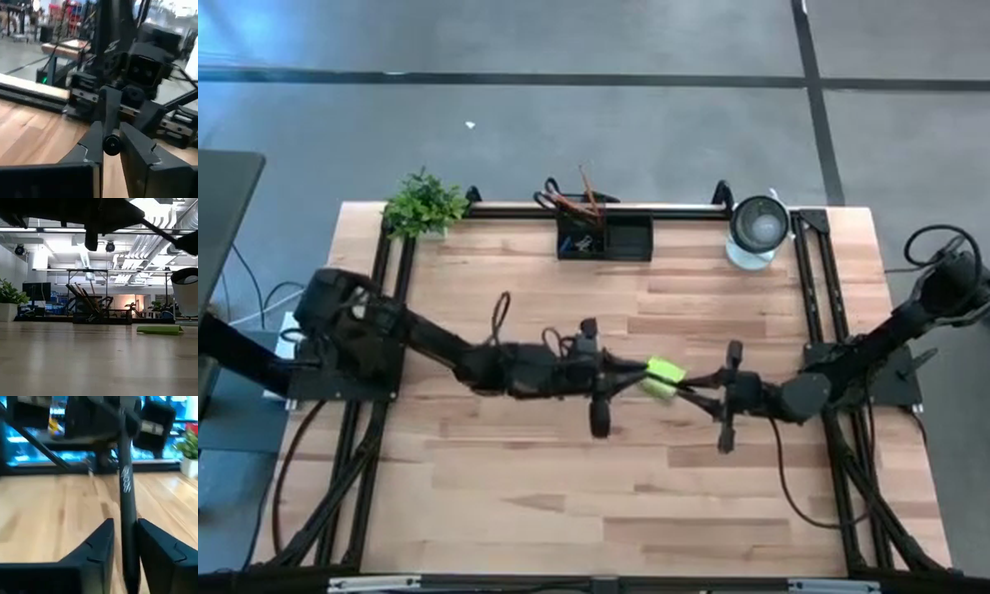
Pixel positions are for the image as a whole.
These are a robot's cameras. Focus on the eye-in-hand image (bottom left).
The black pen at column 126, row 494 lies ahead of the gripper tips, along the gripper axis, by 0.9 cm.
